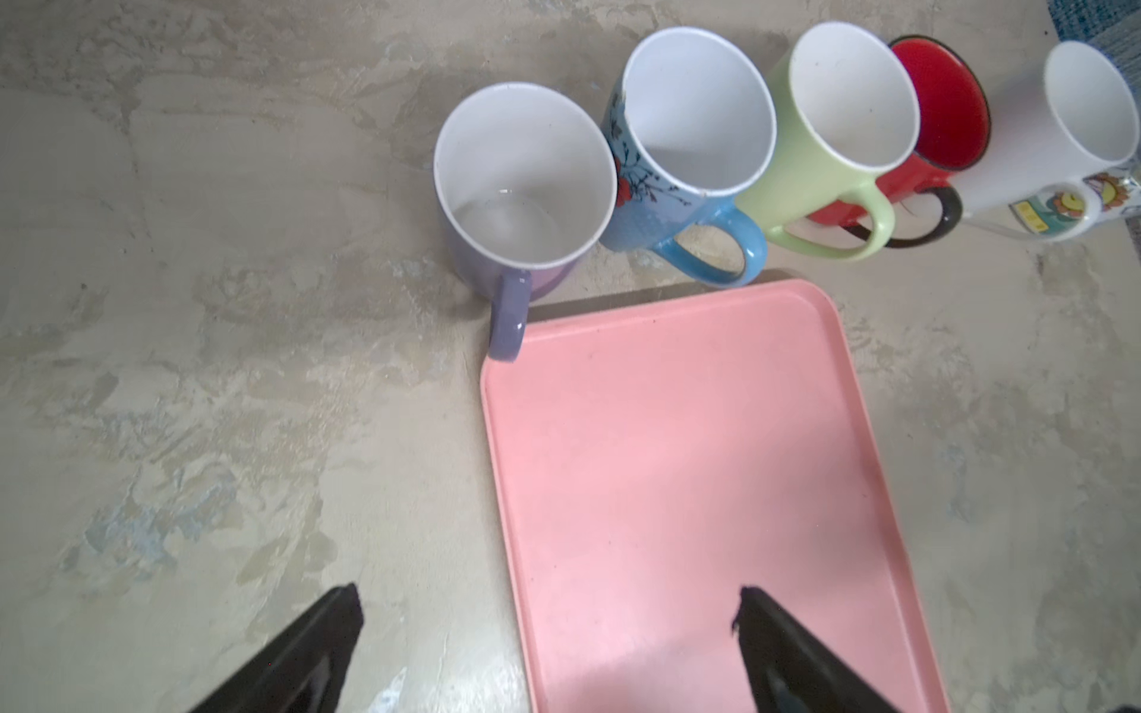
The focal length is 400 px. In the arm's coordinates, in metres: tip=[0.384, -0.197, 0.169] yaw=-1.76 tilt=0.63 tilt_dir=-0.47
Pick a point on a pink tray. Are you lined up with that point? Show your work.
Pink tray: pixel (687, 458)
Where the gripper would land if lowered straight down: (494, 473)
Offset right in the picture ≈ 0.129 m
Offset up in the picture ≈ 0.002 m
Picture right, in the arm's axes = (cos(yaw), sin(yaw)) = (cos(-1.76), sin(-1.76)) = (-0.188, -0.982)
Picture up, in the arm's axes = (-sin(yaw), cos(yaw)) = (0.982, -0.188)
Move = offset right × picture right + offset up × picture up = 0.129 × (-0.188, -0.982) + 0.002 × (0.982, -0.188) = (-0.022, -0.127) m
New position = tip + move = (0.384, -0.197) + (-0.022, -0.127) = (0.362, -0.324) m
Distance to move = √((-0.022)² + (-0.127)²) = 0.129 m
Lined up (within 0.02 m)? 0.129 ≥ 0.02, so no
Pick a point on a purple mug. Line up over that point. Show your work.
Purple mug: pixel (525, 164)
Where the gripper would land if lowered straight down: (494, 473)
Offset right in the picture ≈ 0.015 m
Offset up in the picture ≈ 0.169 m
Picture right, in the arm's axes = (cos(yaw), sin(yaw)) = (cos(-1.76), sin(-1.76)) = (-0.188, -0.982)
Picture up, in the arm's axes = (-sin(yaw), cos(yaw)) = (0.982, -0.188)
Move = offset right × picture right + offset up × picture up = 0.015 × (-0.188, -0.982) + 0.169 × (0.982, -0.188) = (0.163, -0.047) m
New position = tip + move = (0.384, -0.197) + (0.163, -0.047) = (0.547, -0.244) m
Distance to move = √(0.163² + (-0.047)²) = 0.170 m
Lined up to begin with (within 0.02 m)? 0.170 ≥ 0.02, so no
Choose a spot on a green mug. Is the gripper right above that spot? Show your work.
Green mug: pixel (841, 90)
Where the gripper would land if lowered straight down: (494, 473)
Offset right in the picture ≈ 0.201 m
Offset up in the picture ≈ 0.211 m
Picture right, in the arm's axes = (cos(yaw), sin(yaw)) = (cos(-1.76), sin(-1.76)) = (-0.188, -0.982)
Picture up, in the arm's axes = (-sin(yaw), cos(yaw)) = (0.982, -0.188)
Move = offset right × picture right + offset up × picture up = 0.201 × (-0.188, -0.982) + 0.211 × (0.982, -0.188) = (0.169, -0.237) m
New position = tip + move = (0.384, -0.197) + (0.169, -0.237) = (0.553, -0.434) m
Distance to move = √(0.169² + (-0.237)²) = 0.291 m
Lined up (within 0.02 m)? 0.291 ≥ 0.02, so no
